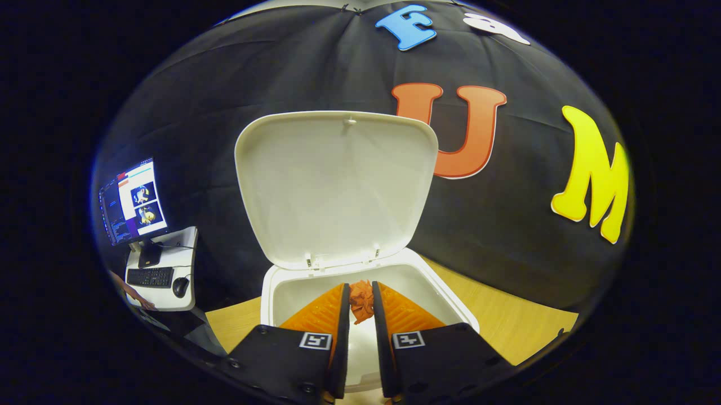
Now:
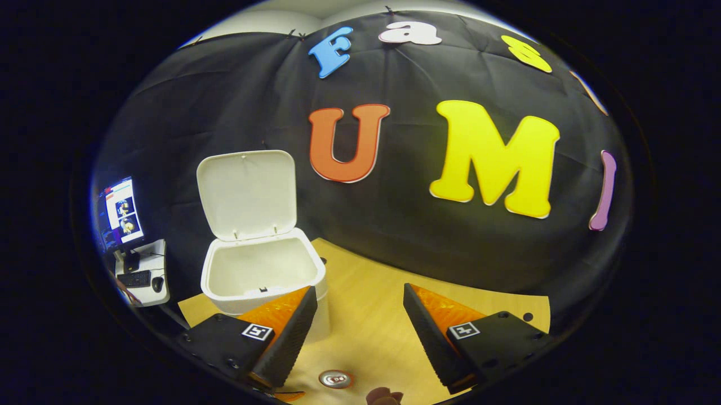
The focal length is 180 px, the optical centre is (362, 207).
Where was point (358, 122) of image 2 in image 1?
[466, 105]
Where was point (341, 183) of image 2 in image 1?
[440, 178]
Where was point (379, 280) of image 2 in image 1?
[466, 298]
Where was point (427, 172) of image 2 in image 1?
[547, 181]
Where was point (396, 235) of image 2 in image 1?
[499, 249]
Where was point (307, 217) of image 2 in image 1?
hidden
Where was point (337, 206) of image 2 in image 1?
[433, 207]
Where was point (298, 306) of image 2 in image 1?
on the gripper
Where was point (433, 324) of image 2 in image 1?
on the gripper
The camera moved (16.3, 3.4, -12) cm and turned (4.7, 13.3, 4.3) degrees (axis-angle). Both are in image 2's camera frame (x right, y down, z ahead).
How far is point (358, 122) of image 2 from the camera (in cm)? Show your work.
Match in image 1: (466, 105)
Lens distortion: too large to triangulate
Estimated depth ≈ 49.8 cm
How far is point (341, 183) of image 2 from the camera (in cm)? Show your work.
Match in image 1: (440, 178)
Lens distortion: too large to triangulate
Estimated depth ≈ 56.7 cm
